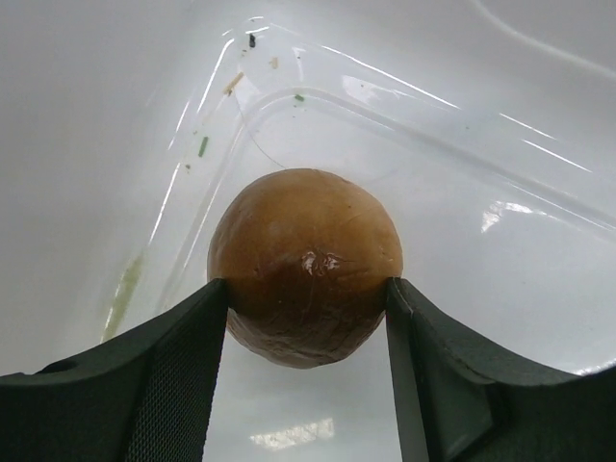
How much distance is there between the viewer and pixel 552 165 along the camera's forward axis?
169 mm

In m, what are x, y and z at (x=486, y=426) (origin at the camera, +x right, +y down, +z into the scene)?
(0.024, 0.026, 0.055)

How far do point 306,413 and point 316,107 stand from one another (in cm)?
13.7

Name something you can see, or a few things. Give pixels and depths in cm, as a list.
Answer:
- brown ball (305, 242): 13.1 cm

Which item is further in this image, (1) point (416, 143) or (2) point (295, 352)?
(1) point (416, 143)

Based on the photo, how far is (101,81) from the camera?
0.20 metres

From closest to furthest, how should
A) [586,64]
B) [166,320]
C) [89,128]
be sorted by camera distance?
[166,320], [586,64], [89,128]

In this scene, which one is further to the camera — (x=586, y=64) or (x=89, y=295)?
(x=89, y=295)

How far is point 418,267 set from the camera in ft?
0.58

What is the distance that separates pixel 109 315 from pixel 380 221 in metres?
0.14

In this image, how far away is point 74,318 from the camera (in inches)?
8.02

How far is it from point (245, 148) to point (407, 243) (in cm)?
8.3

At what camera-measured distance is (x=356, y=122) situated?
0.594ft

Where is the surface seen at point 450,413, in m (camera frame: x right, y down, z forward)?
(0.025, 0.031, 0.070)

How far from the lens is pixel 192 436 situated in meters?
0.10

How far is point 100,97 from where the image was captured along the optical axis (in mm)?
199

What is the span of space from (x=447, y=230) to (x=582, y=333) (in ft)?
0.23

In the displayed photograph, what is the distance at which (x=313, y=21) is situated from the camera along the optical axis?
7.20 inches
